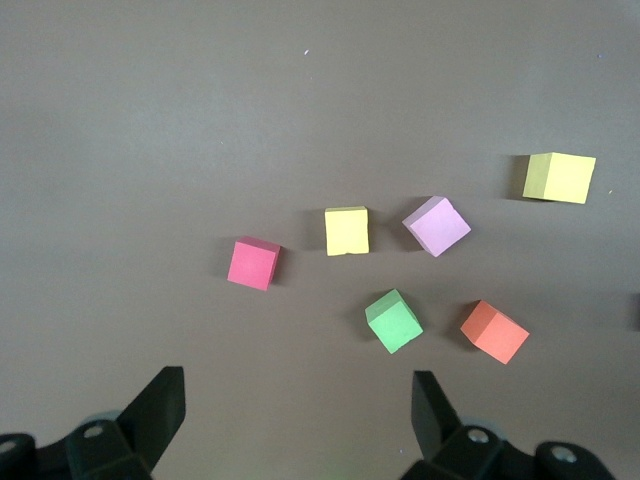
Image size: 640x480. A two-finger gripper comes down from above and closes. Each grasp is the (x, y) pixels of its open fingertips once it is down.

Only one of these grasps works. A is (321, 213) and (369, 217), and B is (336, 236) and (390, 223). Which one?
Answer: A

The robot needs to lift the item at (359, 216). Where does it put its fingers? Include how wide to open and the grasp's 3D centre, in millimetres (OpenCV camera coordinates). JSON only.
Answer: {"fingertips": [[320, 230], [371, 228]], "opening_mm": 77, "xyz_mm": [34, -22, 575]}

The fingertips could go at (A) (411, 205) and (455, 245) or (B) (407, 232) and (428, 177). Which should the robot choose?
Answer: A

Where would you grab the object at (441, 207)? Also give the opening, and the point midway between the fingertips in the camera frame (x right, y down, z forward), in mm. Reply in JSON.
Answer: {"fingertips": [[411, 243], [457, 206]], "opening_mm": 85, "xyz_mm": [164, -28, 572]}

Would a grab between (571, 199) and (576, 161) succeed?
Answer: No

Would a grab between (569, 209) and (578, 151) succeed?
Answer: Yes

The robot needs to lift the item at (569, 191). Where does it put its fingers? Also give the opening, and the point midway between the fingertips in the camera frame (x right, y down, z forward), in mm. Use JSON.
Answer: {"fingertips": [[546, 203], [556, 151]], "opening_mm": 74, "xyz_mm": [329, -96, 555]}

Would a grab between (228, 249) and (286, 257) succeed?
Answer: Yes

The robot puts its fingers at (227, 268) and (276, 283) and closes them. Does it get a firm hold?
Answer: Yes

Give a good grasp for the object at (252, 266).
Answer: [[229, 255], [281, 268]]

